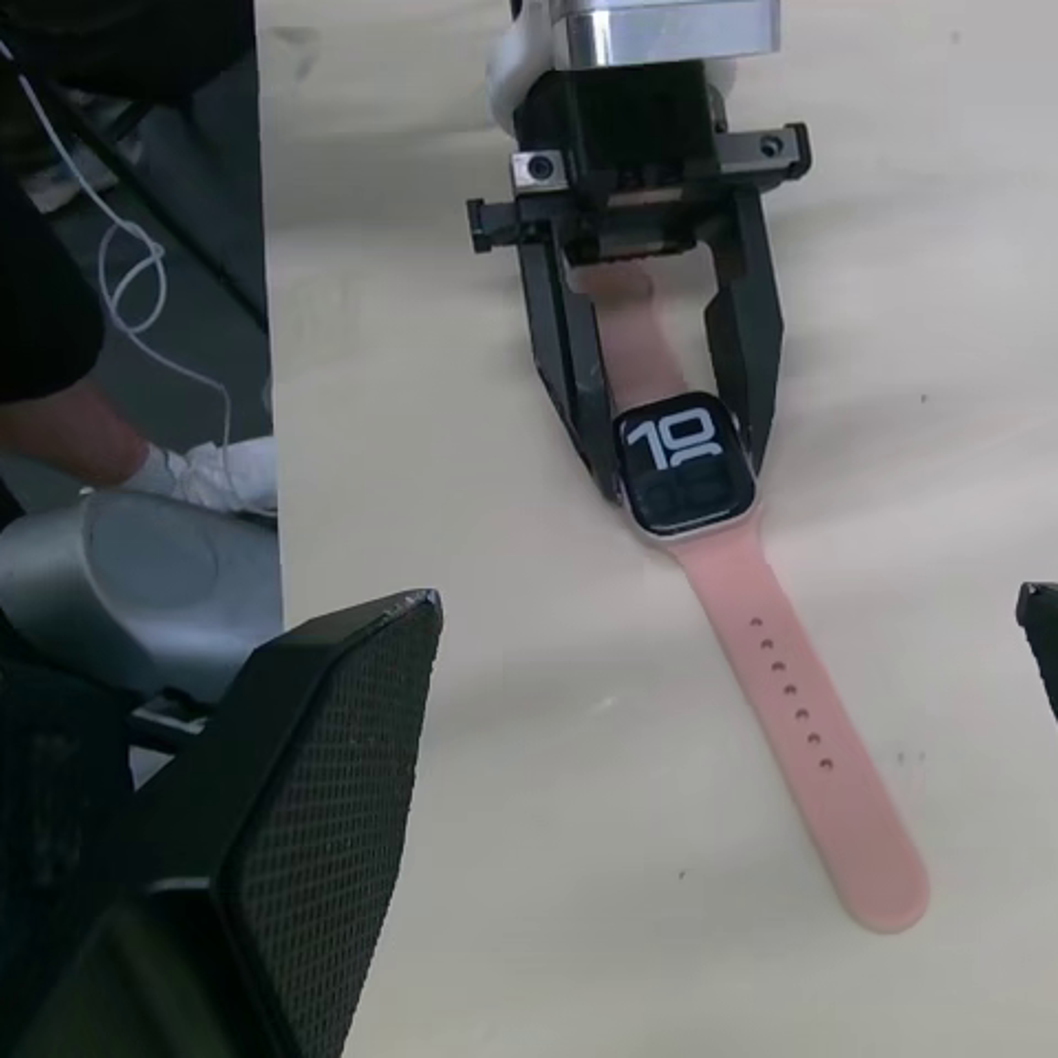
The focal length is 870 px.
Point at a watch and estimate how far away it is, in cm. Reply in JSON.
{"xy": [684, 463], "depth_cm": 23.0}
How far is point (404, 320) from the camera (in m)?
0.28
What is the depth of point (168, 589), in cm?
39.0
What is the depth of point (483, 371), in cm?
27.2
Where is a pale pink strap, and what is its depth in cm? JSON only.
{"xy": [836, 787], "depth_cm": 20.4}
